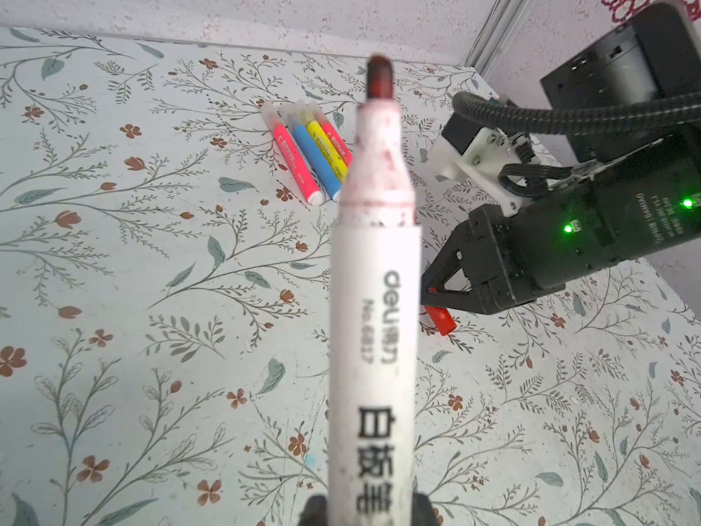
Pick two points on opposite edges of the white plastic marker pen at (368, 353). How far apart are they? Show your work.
Actual span ≈ 1.4 cm
Edges: (329, 353), (415, 355)
Apparent span = √((415 − 329)² + (355 − 353)²) = 86 px
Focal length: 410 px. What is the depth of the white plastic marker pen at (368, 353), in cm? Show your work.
Distance from the camera = focal length × actual span / apparent span = 410 × 1.4 / 86 = 6.7 cm
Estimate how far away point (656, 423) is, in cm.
41.4
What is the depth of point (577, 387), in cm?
40.0
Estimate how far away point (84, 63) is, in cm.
39.0
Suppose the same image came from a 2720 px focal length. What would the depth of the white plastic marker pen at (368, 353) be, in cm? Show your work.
Distance from the camera = focal length × actual span / apparent span = 2720 × 1.4 / 86 = 44.3 cm
